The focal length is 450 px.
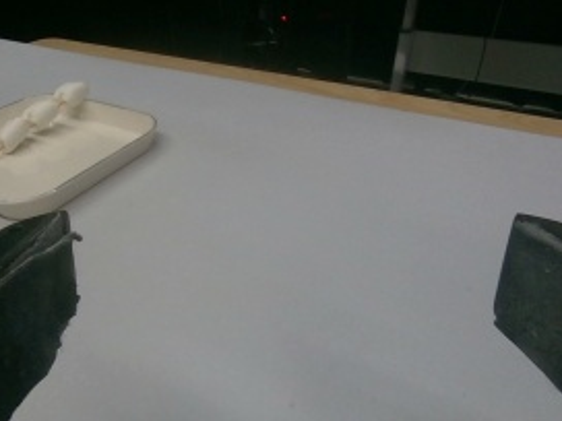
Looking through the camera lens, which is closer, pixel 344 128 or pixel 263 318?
pixel 263 318

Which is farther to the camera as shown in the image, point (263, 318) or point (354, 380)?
point (263, 318)

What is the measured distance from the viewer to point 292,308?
22.6 centimetres

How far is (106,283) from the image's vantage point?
233 millimetres

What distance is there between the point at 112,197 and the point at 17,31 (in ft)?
3.257

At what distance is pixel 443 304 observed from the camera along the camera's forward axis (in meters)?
0.233

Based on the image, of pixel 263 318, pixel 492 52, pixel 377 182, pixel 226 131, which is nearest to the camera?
pixel 263 318

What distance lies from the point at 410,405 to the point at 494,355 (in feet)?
0.164

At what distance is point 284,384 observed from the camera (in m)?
0.191

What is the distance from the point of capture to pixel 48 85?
0.469 meters

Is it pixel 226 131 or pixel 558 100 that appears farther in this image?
pixel 558 100

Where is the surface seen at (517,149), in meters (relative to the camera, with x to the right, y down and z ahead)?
(0.186, -0.048, 0.373)

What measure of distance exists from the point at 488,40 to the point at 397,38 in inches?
11.75

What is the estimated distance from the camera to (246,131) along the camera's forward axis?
388 millimetres

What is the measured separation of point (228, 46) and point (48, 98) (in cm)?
145.0

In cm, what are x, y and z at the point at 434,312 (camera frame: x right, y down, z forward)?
(7.5, 5.0, 22.8)

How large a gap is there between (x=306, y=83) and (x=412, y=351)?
1.296ft

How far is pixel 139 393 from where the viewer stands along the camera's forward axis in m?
0.184

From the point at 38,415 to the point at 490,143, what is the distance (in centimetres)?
36.6

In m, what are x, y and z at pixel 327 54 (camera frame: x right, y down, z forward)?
(0.187, -0.641, 1.861)

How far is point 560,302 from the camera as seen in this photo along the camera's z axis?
78 mm

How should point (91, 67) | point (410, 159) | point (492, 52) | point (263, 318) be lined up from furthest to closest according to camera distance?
point (492, 52) → point (91, 67) → point (410, 159) → point (263, 318)

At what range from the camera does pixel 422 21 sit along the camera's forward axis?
1635 millimetres
